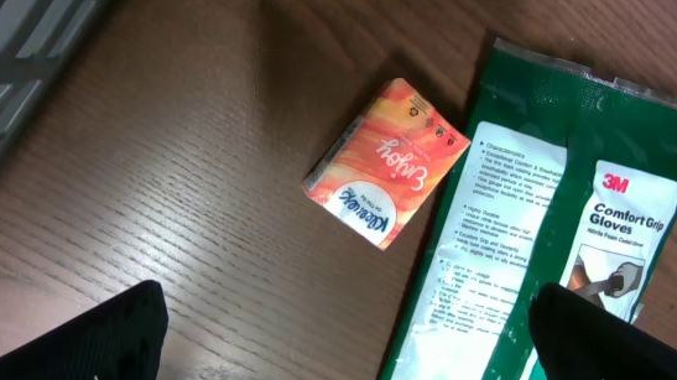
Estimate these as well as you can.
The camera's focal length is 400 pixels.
1. Which way should the end effector shift to line up with the small orange tissue pack @ (373, 180), left or right?
right
2. In a straight line, how far is the green glove pack @ (573, 173) from the fingertips?
178 millimeters
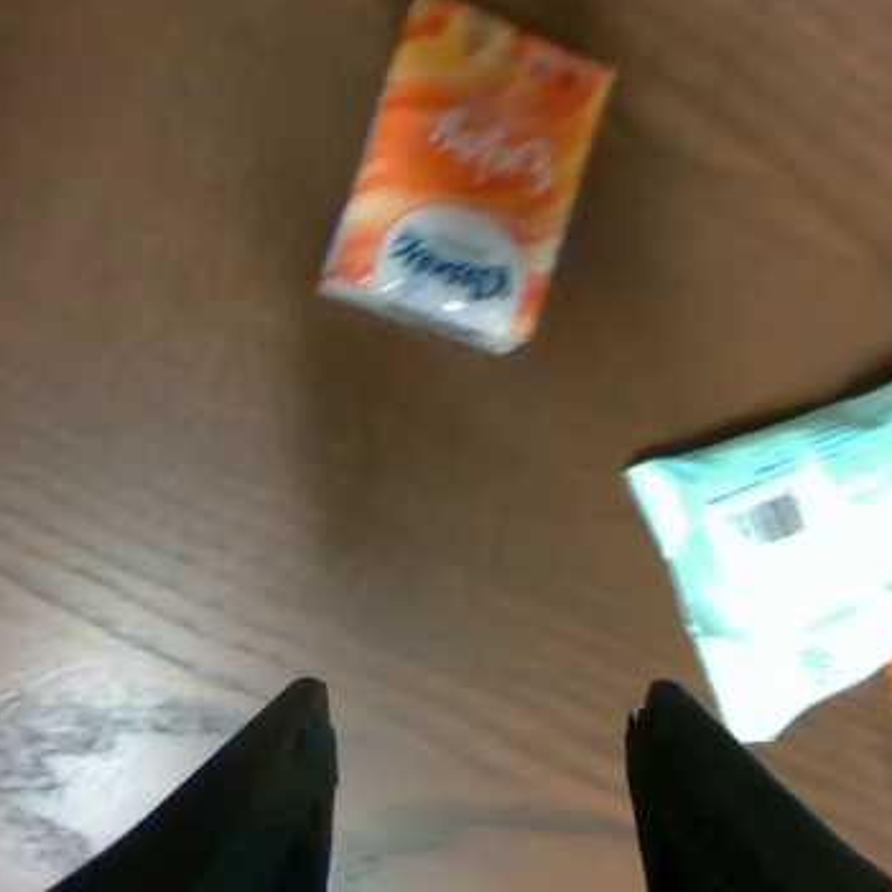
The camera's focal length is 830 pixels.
3. In a straight line, how far is the orange tissue pack @ (444, 253) from the fingertips?
129 millimeters
